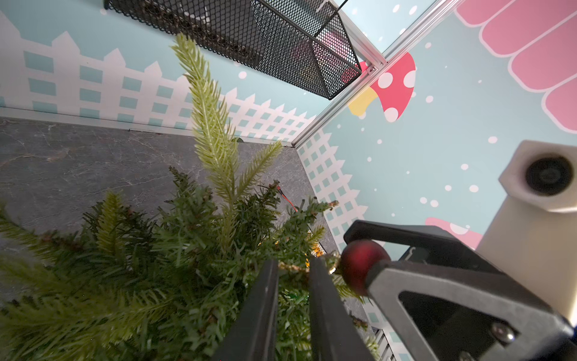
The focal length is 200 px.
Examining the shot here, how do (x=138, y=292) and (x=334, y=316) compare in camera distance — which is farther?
(x=138, y=292)

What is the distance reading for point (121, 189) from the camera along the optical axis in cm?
40.2

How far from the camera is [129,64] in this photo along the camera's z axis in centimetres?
37.0

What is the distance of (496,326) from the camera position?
0.297 ft

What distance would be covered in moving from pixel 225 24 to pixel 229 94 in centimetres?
32.0

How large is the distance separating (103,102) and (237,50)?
359 millimetres

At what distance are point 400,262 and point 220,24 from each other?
24.8 centimetres

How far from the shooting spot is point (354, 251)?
108mm

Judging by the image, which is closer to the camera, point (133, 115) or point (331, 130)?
point (133, 115)

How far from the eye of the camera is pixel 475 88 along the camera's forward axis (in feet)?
1.665

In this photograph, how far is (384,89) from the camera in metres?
0.651

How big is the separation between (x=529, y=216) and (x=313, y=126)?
728 mm

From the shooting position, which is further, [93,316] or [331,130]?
[331,130]

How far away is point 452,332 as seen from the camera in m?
0.099

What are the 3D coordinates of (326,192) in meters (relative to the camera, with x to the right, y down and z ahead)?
(0.147, 0.067, 0.827)

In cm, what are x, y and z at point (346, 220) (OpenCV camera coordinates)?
(21.7, 16.1, 77.2)

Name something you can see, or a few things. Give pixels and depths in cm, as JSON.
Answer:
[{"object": "red ornament", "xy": [359, 265], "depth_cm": 10.3}]

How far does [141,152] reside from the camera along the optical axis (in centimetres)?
46.3
